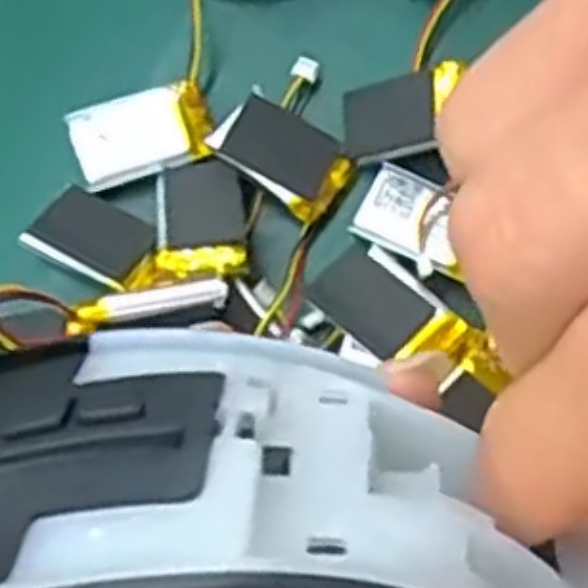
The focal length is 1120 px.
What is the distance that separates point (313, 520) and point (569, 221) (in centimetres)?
4.6

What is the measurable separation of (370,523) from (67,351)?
5.5 centimetres

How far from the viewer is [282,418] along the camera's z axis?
0.147 meters

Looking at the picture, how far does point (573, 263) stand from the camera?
0.377 ft

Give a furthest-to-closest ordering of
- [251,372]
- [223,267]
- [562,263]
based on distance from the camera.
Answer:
[223,267], [251,372], [562,263]

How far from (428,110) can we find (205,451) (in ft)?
0.469

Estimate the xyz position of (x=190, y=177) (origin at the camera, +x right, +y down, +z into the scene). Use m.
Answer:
(-0.024, -0.028, 0.269)

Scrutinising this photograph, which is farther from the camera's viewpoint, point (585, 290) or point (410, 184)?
point (410, 184)

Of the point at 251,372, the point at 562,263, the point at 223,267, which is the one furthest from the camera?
the point at 223,267

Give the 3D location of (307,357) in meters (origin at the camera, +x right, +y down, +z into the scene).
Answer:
(0.002, 0.009, 0.158)

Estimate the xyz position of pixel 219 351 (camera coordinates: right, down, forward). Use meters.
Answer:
(-0.010, 0.008, 0.157)

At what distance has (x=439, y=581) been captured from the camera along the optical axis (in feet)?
0.412

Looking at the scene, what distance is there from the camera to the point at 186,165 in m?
0.270

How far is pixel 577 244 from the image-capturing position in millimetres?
114

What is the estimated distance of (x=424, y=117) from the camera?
257 mm

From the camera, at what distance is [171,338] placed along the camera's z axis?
6.29 inches

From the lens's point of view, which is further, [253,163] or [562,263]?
[253,163]

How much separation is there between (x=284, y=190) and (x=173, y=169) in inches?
1.08

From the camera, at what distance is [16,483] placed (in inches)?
5.25

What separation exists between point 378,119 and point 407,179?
1.6 centimetres

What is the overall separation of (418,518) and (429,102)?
14.4 cm

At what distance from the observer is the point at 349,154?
271 millimetres

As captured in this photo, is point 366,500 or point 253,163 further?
point 253,163
